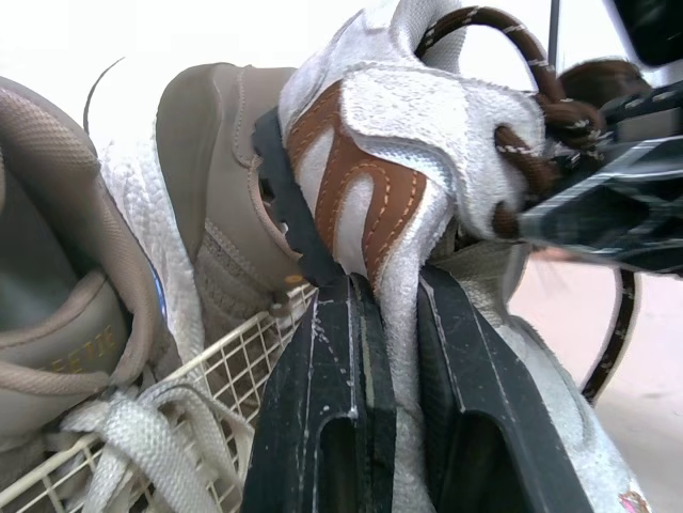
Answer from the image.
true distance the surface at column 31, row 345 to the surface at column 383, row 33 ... 4.7 inches
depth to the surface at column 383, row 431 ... 2.4 inches
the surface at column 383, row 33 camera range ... 3.5 inches
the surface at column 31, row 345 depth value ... 4.4 inches
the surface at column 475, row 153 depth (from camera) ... 3.0 inches
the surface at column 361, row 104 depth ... 3.2 inches
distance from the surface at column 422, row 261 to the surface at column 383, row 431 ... 1.2 inches
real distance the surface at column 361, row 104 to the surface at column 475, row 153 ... 0.9 inches
